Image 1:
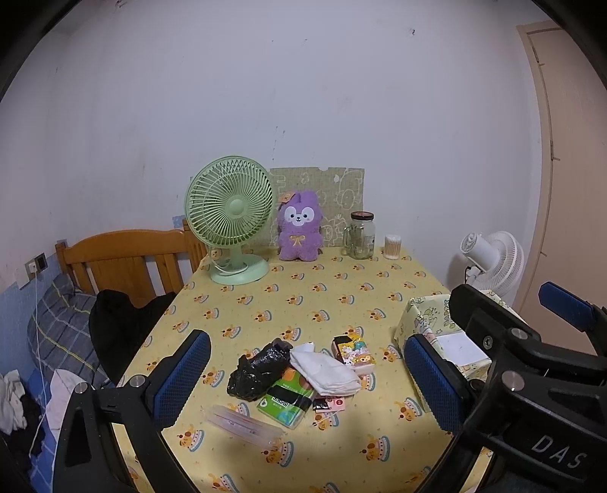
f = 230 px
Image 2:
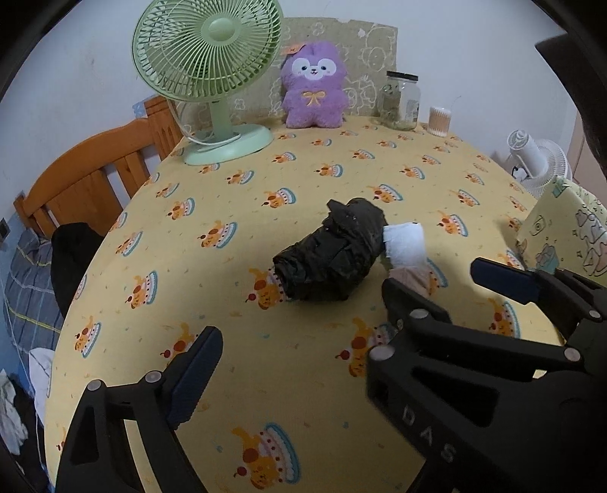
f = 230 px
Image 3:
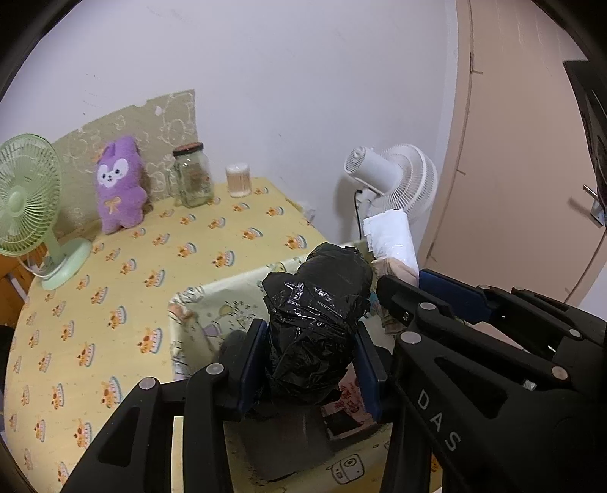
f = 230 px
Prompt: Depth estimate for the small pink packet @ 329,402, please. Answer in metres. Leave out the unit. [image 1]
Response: 0.273

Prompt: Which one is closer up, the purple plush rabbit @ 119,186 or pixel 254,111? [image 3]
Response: purple plush rabbit @ 119,186

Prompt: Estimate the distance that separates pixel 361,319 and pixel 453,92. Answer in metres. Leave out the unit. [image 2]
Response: 0.722

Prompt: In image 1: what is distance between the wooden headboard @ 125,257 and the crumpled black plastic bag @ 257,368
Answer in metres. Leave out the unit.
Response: 0.853

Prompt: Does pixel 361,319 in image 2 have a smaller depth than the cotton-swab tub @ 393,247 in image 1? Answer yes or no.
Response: Yes

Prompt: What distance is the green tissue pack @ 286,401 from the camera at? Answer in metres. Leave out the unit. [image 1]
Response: 0.256

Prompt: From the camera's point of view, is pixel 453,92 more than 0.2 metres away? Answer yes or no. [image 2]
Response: Yes

